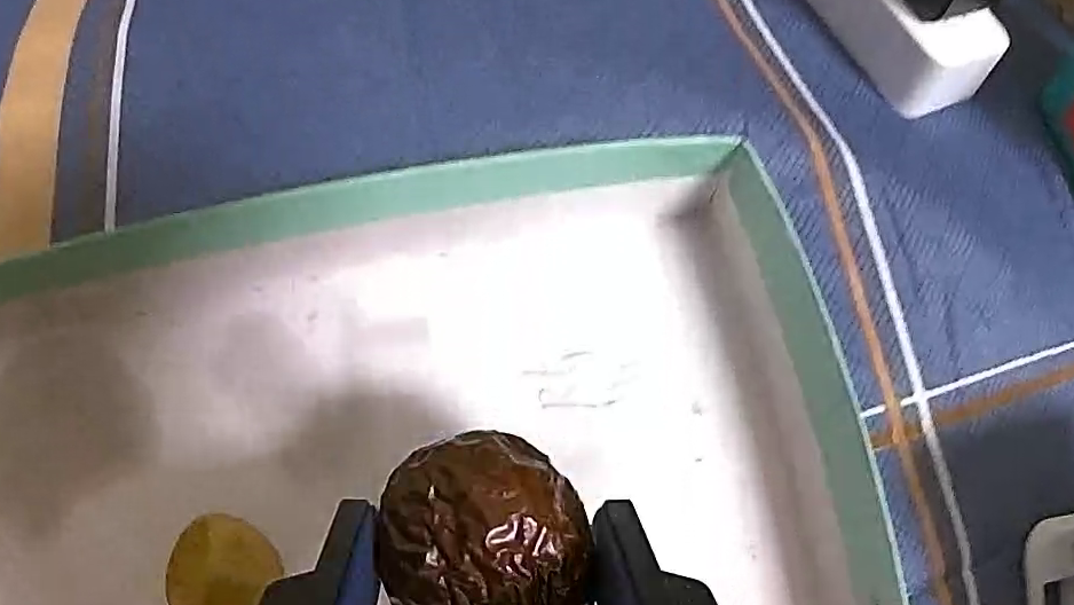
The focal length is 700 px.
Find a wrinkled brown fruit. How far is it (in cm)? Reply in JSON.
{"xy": [484, 532], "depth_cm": 10.5}
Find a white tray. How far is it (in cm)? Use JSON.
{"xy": [46, 413], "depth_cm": 15.0}
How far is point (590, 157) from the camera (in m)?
0.143
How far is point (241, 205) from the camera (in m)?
0.138
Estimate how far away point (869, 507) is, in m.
0.118
